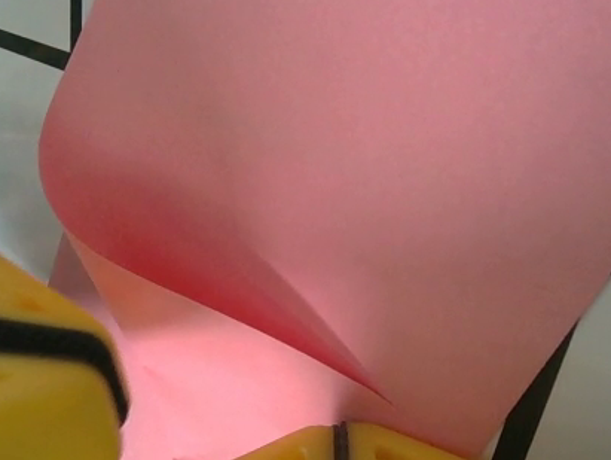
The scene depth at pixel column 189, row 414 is 11.8 centimetres.
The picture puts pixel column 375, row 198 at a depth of 8.1 centimetres.
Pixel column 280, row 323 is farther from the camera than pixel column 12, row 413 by 3.3 centimetres.
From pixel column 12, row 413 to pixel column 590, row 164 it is 6.9 centimetres.
